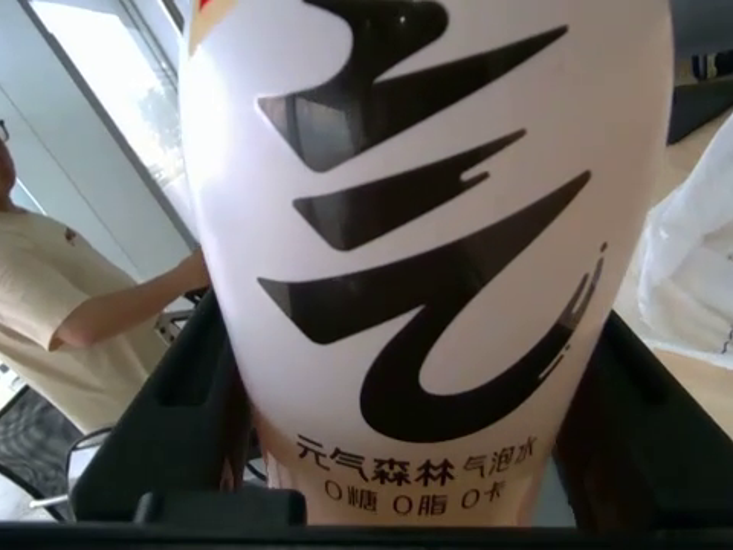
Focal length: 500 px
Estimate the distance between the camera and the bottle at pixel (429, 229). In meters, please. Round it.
0.06
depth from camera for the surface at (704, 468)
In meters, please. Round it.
0.07
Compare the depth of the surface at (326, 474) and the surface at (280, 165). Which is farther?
surface at (326, 474)
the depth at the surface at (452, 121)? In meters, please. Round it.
0.05
